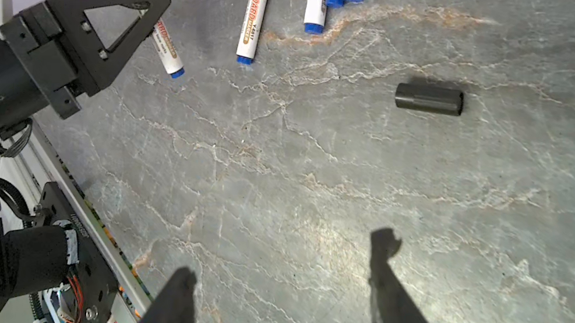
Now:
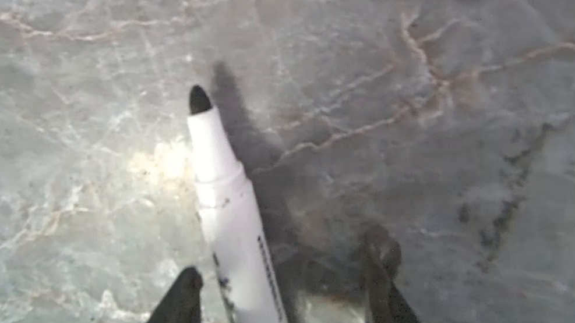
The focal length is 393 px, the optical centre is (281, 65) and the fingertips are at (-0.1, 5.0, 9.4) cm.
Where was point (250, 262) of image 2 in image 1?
out of view
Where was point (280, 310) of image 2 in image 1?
out of view
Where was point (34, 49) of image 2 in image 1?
[543, 106]
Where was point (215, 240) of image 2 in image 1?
out of view
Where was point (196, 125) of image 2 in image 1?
out of view
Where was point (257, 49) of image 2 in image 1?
out of view
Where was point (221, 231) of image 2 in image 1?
out of view
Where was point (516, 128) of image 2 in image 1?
out of view
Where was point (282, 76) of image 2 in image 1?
out of view
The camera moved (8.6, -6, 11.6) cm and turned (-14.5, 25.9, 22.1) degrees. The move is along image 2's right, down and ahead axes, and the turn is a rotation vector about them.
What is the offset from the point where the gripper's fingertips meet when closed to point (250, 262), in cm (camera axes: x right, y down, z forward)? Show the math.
Same point in image 1: out of view, so can't triangulate
Depth by eye ≈ 8.8 cm
Right of the camera ≈ -0.7 cm
Down from the camera ≈ 4.1 cm
From the fingertips = (right, down, depth) − fingertips = (-0.7, 4.1, 8.8) − (-0.1, 5.0, 9.4) = (-0.6, -0.9, -0.6) cm
Between the fingers? maybe
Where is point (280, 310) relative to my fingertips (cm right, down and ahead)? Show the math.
Same point in image 1: out of view, so can't triangulate
Depth by eye ≈ 9.4 cm
Right of the camera ≈ 0.0 cm
Down from the camera ≈ 5.5 cm
From the fingertips = (right, down, depth) − fingertips = (0.0, 5.5, 9.4) − (-0.1, 5.0, 9.4) = (0.1, 0.5, 0.0) cm
Between the fingers? yes
